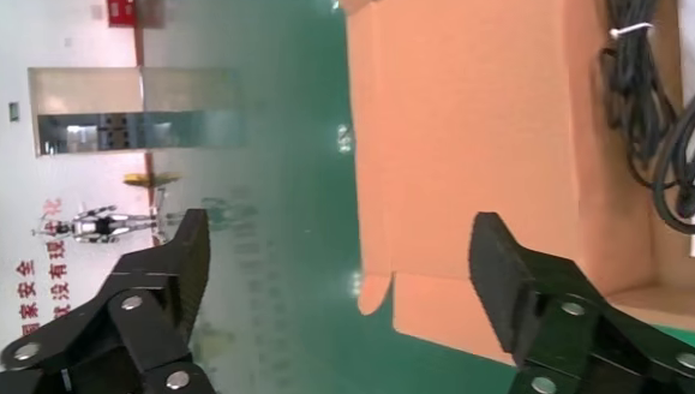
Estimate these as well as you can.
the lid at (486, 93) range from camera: 344mm
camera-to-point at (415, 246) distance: 418mm
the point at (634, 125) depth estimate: 282mm
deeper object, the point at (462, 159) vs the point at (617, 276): the point at (462, 159)
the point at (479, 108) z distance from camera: 351mm
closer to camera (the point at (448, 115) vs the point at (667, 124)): the point at (667, 124)
